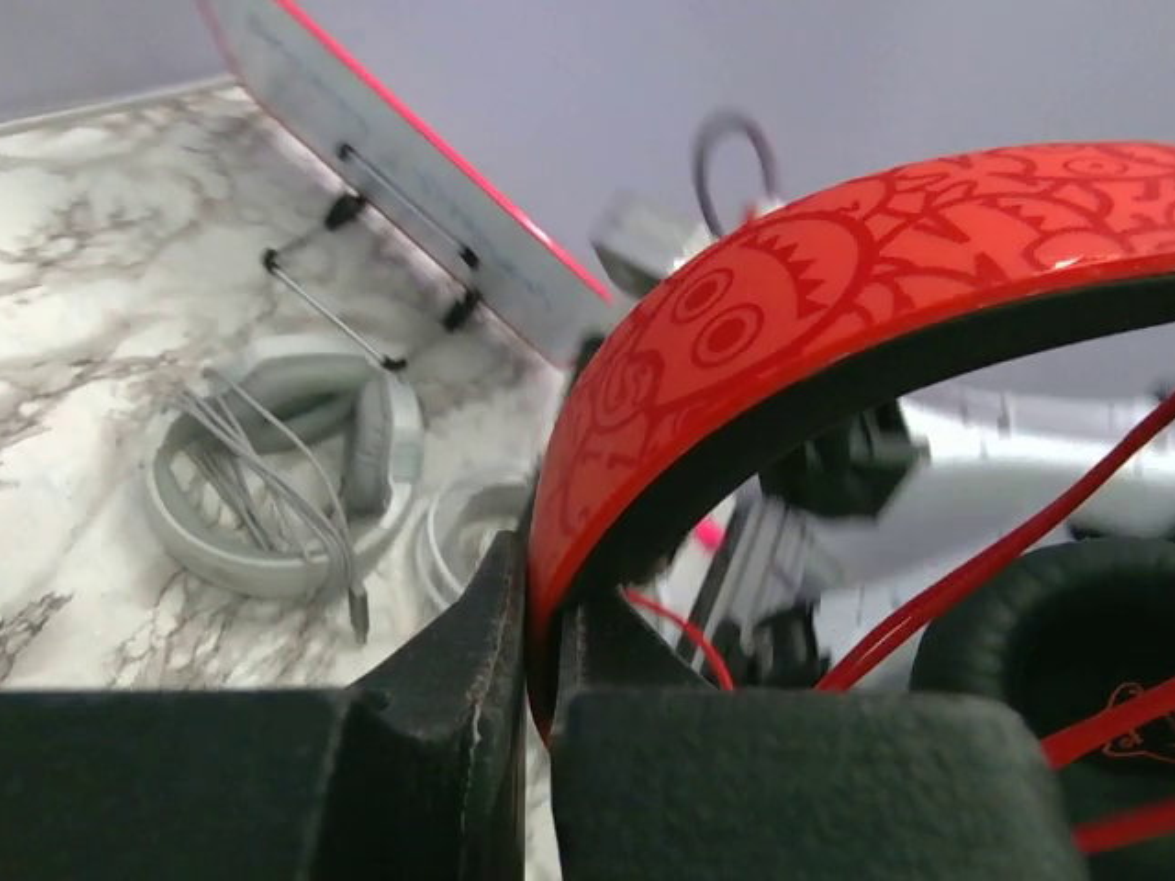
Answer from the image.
Looking at the picture, what's the actual width of the light grey headphones at x=302, y=393 (centimeters)?
Something like 17.0 centimeters.
Tell me the distance between the camera and the black ear cup at x=1107, y=610. Answer in centimeters.
Maybe 18.2 centimeters.
distance from camera to the light grey headphones at x=302, y=393 (centimeters)?
About 56.5 centimeters.
